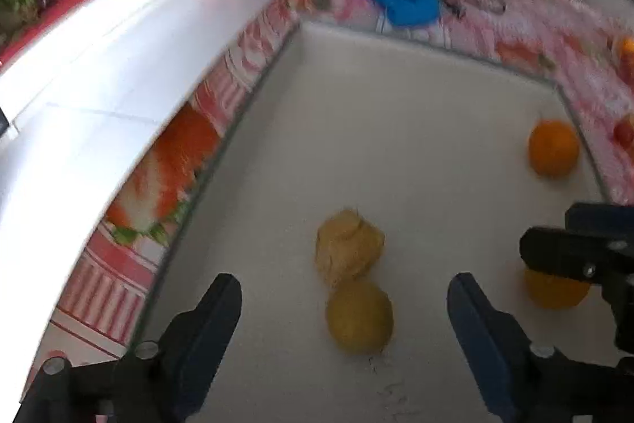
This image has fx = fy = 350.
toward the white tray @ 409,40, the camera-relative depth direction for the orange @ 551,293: farther
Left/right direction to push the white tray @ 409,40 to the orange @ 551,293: right.
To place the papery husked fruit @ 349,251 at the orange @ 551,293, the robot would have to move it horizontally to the right in the image.
